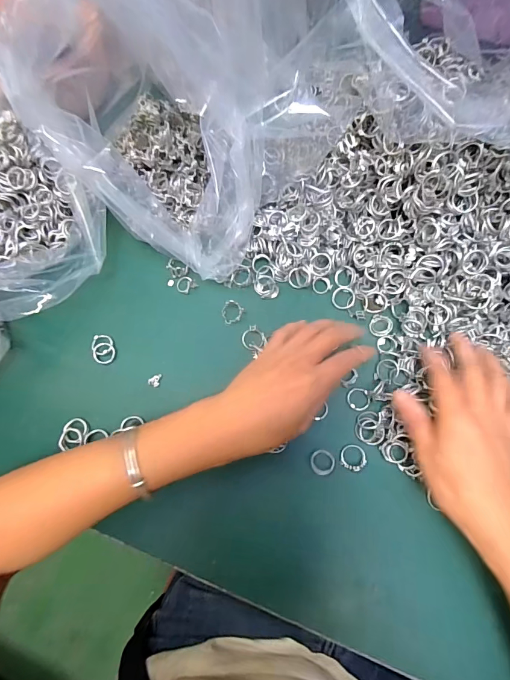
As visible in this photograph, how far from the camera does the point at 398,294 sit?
363 millimetres

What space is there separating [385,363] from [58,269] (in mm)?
323

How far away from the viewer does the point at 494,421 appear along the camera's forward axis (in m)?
0.279

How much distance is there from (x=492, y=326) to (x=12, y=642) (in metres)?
1.145

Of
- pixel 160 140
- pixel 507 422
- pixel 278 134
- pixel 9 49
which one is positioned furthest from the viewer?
pixel 278 134

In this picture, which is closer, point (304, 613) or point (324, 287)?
point (304, 613)

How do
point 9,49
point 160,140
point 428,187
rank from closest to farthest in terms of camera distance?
point 9,49, point 428,187, point 160,140

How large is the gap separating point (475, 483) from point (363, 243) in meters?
0.226

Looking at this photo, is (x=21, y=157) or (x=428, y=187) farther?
(x=21, y=157)

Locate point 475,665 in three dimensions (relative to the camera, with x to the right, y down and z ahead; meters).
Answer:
(0.165, 0.243, 0.281)

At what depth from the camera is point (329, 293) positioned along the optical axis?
0.377m

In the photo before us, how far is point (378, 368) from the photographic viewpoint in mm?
350

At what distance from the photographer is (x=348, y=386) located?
0.348 meters

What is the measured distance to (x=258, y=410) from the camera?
273 millimetres

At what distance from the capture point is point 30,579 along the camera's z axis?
0.874 metres

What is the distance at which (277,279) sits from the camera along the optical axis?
1.243ft

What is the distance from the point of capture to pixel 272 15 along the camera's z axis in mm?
387

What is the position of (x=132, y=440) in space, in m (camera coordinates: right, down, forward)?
(-0.091, 0.074, 0.278)

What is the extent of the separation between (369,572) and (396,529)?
0.133ft

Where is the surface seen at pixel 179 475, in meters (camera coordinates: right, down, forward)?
(-0.055, 0.100, 0.277)

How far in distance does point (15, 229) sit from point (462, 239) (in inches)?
17.07

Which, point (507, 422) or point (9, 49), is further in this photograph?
point (507, 422)

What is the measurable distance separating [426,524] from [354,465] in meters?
0.071
